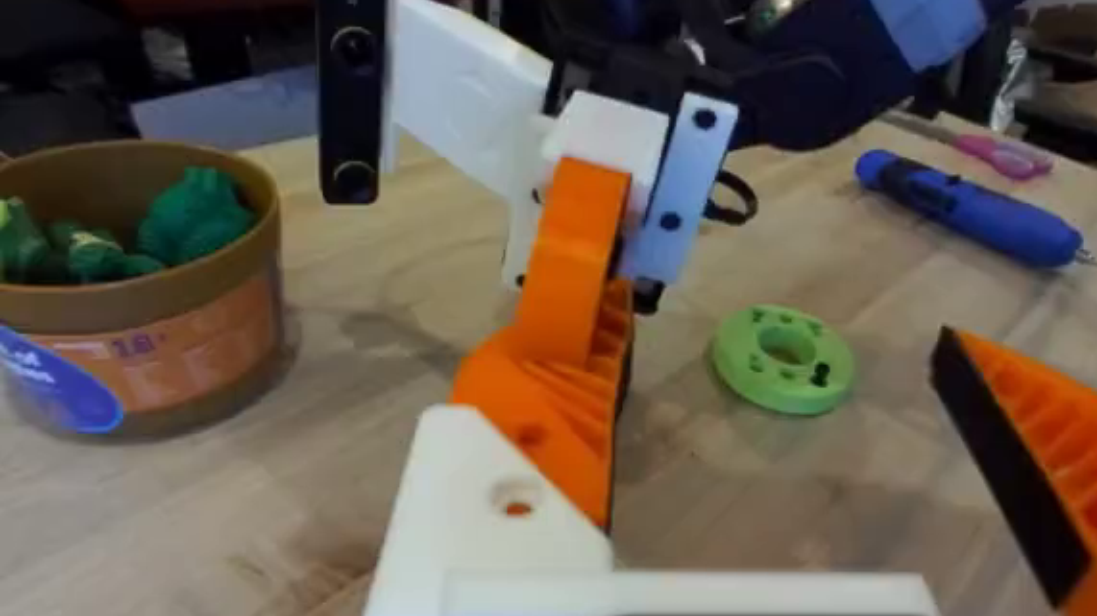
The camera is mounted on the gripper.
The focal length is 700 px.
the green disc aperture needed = 8.5 centimeters.
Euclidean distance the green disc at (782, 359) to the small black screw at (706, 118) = 25.4 centimeters.
